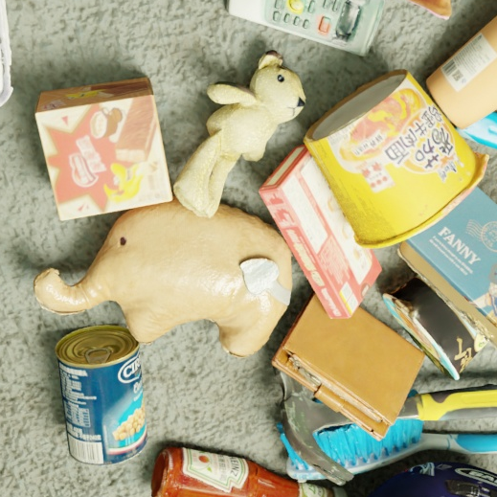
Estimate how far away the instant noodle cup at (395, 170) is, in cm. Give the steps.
Edges: (342, 100), (436, 223)
Real size ≈ 13.7 cm
Size in the image = √((436 - 342)² + (223 - 100)²) = 155 px
Focal length ≈ 880 px
Depth = focal length · real size / size in the image = 880 · 13.7 / 155 = 77.8 cm
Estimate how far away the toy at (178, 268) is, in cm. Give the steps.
Edges: (37, 275), (286, 309)
Real size ≈ 22.6 cm
Size in the image = √((286 - 37)² + (309 - 275)²) = 251 px
Depth = focal length · real size / size in the image = 880 · 22.6 / 251 = 79.2 cm
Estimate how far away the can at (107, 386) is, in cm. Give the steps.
Edges: (93, 326), (112, 463)
Real size ≈ 12.9 cm
Size in the image = √((112 - 93)² + (463 - 326)²) = 138 px
Depth = focal length · real size / size in the image = 880 · 12.9 / 138 = 82.3 cm
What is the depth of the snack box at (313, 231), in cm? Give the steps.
Edges: (277, 167), (359, 305)
Real size ≈ 15.0 cm
Size in the image = √((359 - 277)² + (305 - 167)²) = 161 px
Depth = focal length · real size / size in the image = 880 · 15.0 / 161 = 82.0 cm
